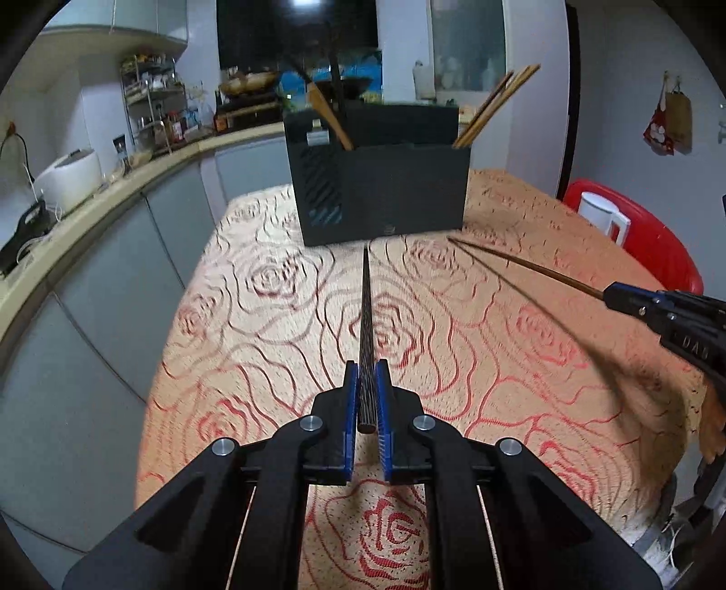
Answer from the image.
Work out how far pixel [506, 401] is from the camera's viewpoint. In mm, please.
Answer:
168 millimeters.
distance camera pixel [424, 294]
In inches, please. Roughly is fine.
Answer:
10 inches.
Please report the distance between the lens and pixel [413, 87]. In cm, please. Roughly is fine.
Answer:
129 centimeters.
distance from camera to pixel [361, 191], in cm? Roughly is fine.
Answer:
30 centimeters.
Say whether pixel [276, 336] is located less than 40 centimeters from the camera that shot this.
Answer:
Yes.
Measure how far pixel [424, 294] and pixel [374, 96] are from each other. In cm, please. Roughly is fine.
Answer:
159 centimeters.
